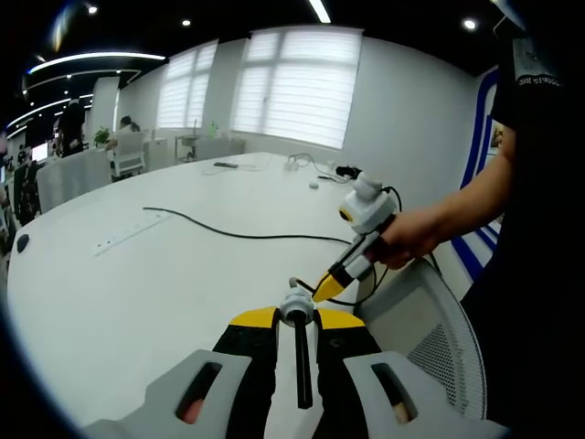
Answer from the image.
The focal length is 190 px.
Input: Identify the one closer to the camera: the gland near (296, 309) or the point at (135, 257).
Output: The gland near (296, 309)
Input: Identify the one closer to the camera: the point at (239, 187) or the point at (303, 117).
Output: The point at (239, 187)
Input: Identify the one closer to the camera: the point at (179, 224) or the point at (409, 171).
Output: The point at (179, 224)
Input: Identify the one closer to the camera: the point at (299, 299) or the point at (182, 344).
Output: The point at (299, 299)
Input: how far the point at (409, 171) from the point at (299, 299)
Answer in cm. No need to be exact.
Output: 249 cm
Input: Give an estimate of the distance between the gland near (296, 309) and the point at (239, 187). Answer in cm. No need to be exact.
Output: 84 cm
